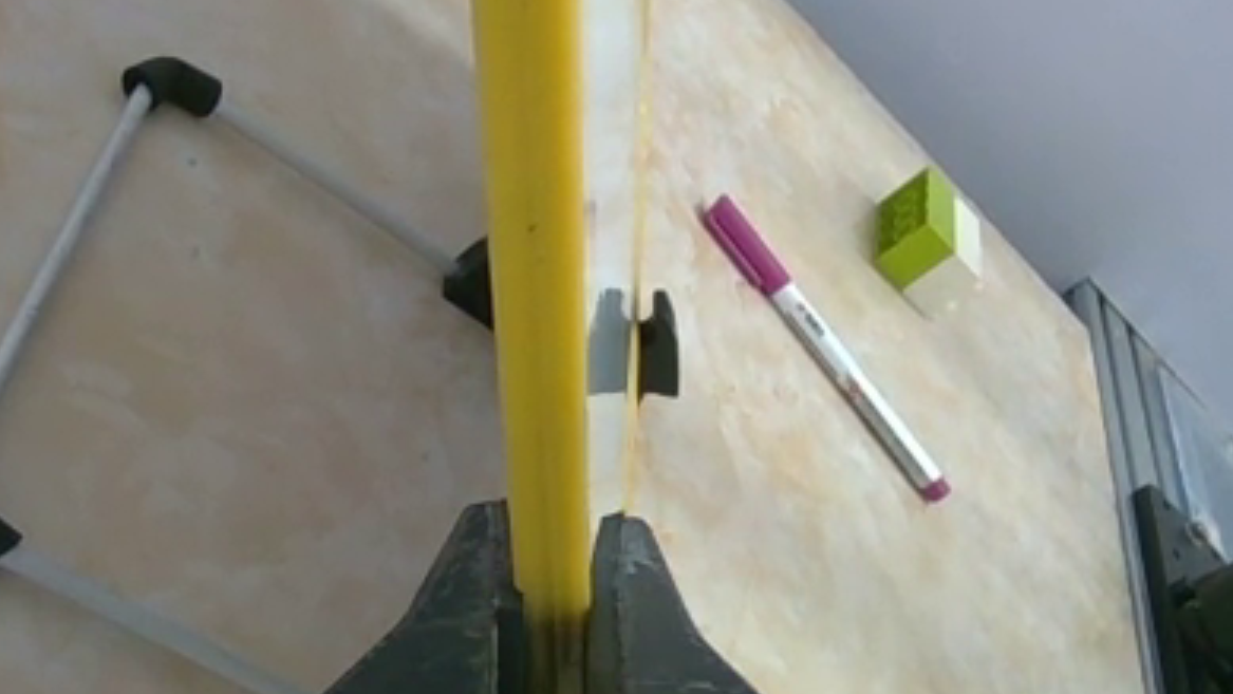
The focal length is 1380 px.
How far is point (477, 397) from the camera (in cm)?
36.2
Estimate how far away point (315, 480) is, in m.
0.30
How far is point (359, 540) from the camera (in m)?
0.30
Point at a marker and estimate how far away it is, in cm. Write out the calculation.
Location: (724, 217)
Edge pixels: (710, 203), (940, 498)
Apparent size = √((940 - 710)² + (498 - 203)²) = 374 px
True size ≈ 14.4 cm
Depth = focal length · true size / apparent size = 1380 · 14.4 / 374 = 53.1 cm
